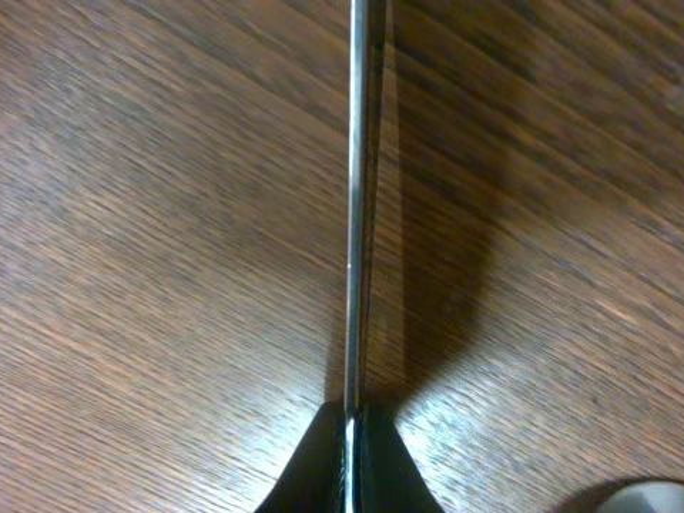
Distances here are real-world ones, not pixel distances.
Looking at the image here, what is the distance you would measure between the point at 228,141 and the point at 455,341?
0.182 ft

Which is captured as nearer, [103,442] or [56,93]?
[56,93]

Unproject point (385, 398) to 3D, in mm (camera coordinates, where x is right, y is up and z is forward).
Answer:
(9, -29, 95)

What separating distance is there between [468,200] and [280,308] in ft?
0.133

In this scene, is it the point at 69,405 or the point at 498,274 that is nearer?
the point at 498,274

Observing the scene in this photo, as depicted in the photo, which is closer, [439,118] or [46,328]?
[439,118]

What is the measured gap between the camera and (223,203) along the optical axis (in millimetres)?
84

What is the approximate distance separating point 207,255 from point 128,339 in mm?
27

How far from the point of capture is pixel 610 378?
0.088 meters

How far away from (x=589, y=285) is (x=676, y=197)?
0.020m

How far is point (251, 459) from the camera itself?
105 mm

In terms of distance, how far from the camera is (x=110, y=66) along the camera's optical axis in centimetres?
7.8

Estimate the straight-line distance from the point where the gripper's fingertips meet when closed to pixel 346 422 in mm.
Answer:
1

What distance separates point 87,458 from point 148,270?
0.179 feet

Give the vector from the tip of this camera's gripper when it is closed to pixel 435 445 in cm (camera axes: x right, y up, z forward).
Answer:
(1.9, -0.6, 0.3)

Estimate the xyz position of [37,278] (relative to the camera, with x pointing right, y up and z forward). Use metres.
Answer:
(-0.062, -0.004, 0.094)

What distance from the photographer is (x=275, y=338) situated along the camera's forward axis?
0.093 m

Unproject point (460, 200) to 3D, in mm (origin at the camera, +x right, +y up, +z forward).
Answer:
(20, 10, 79)

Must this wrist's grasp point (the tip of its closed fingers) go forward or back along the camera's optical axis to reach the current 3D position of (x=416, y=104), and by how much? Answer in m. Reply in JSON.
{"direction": "back", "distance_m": 0.021}

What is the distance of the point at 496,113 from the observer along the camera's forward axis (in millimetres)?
73

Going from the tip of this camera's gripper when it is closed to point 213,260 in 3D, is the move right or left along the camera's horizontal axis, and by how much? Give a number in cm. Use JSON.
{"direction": "left", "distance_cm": 2.6}

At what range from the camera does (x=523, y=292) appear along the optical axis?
0.274 ft

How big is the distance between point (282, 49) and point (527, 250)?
0.175ft

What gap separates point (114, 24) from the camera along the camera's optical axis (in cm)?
7.5

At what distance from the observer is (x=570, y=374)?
0.088 meters
